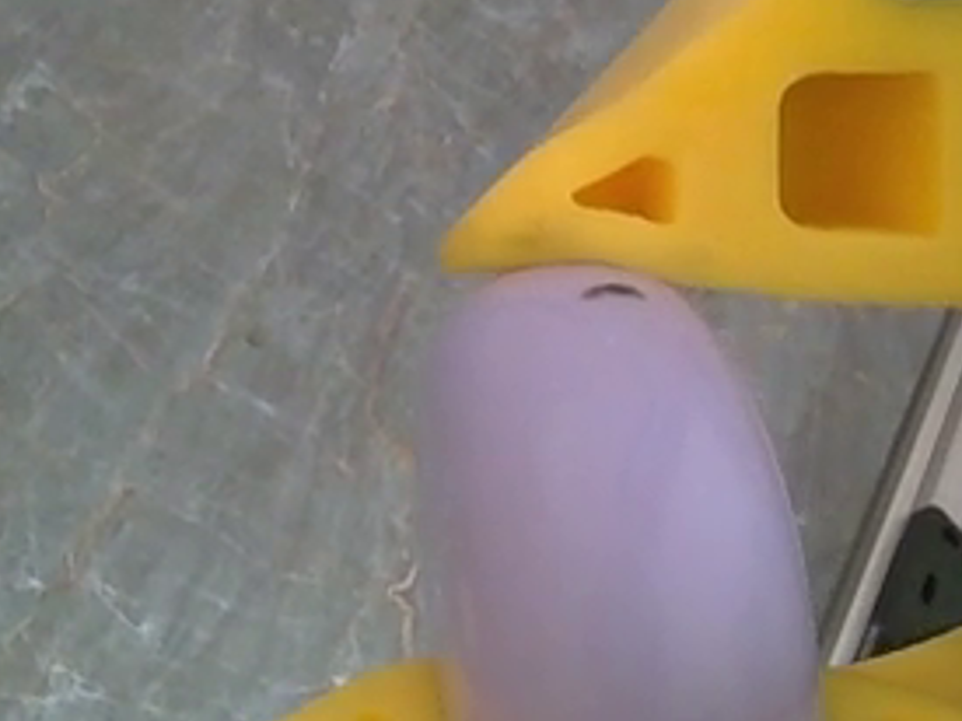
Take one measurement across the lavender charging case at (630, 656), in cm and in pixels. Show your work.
Actual size ≈ 2.0 cm
Edges: (444, 683), (815, 631)
Size in the image = √((815 - 444)² + (683 - 631)²) = 375 px
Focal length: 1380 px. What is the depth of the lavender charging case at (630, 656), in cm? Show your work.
Depth = focal length × actual size / size in the image = 1380 × 2.0 / 375 = 7.4 cm
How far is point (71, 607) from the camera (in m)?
0.356
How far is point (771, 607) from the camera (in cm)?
7.2
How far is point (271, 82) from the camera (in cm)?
48.6
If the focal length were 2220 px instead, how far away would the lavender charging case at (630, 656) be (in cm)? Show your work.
Depth = focal length × actual size / size in the image = 2220 × 2.0 / 375 = 11.8 cm
